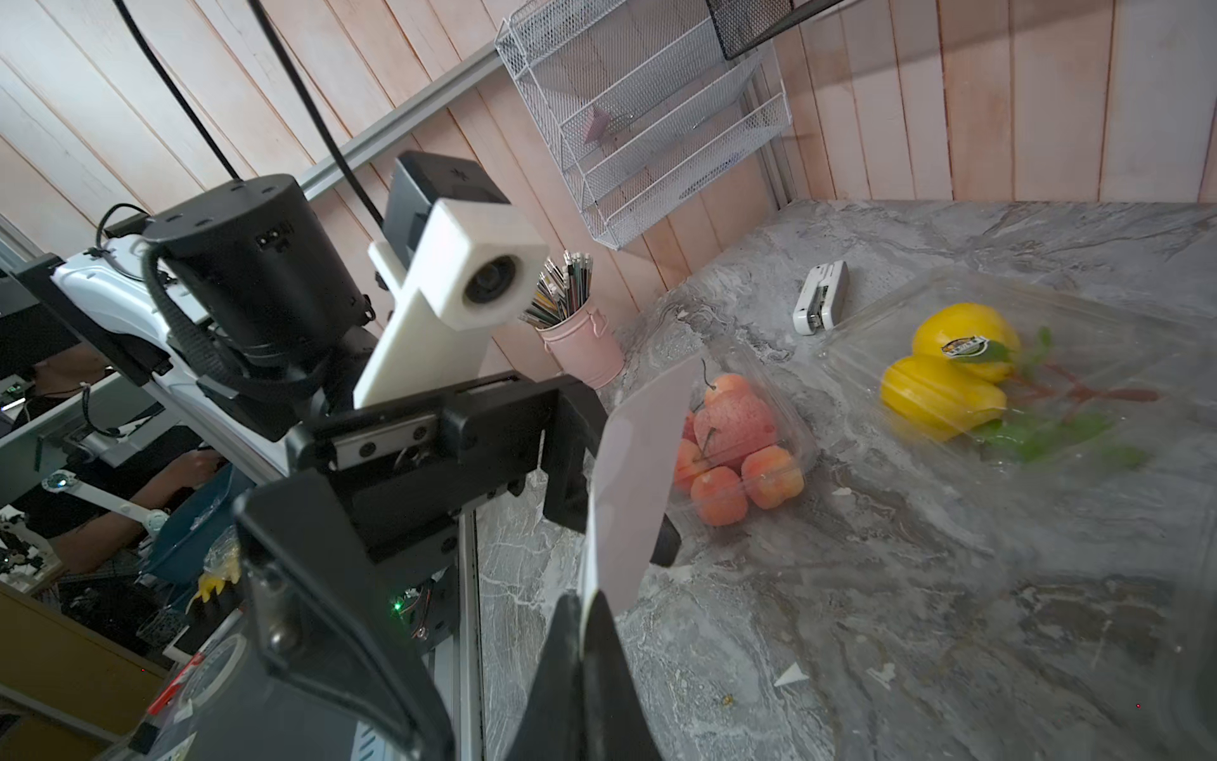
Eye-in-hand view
### Can you see whether the pencil cup or the sticker at (965, 347) is farther from the camera?
pencil cup

### Ignore everything else; how wide is the pencil cup? (Unit: centimeters) Number only.
8.7

